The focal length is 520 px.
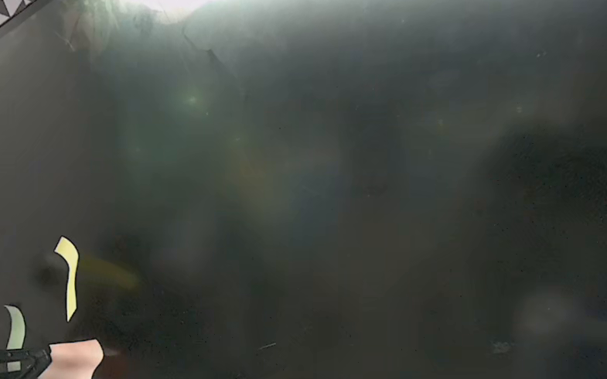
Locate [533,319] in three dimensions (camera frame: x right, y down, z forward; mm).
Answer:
(118, 65, 287)

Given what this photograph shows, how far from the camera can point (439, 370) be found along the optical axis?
309 mm

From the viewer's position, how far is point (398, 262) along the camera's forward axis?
30.4 centimetres

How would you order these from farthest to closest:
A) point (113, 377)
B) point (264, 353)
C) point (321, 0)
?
point (113, 377) > point (264, 353) > point (321, 0)

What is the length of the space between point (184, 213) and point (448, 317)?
179mm

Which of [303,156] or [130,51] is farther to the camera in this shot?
[130,51]

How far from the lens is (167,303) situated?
0.377 metres

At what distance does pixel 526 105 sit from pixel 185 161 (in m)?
0.194

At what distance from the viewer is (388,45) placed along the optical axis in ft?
0.936

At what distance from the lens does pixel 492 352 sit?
0.297m

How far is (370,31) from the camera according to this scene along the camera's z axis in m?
0.288

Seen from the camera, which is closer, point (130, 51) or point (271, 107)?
point (271, 107)

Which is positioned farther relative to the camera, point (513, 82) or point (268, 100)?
point (268, 100)

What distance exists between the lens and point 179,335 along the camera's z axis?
37.8 cm

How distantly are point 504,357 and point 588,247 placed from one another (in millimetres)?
68

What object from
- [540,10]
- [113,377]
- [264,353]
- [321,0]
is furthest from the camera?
[113,377]

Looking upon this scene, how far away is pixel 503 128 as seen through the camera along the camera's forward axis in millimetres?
274

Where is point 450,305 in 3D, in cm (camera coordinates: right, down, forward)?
(8.0, 6.2, 29.9)

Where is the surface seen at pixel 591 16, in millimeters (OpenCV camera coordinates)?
(115, -62, 256)

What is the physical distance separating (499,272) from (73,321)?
13.49 inches

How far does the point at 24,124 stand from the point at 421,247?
1.036 ft

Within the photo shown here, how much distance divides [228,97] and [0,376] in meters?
0.312

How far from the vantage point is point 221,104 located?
32.9cm
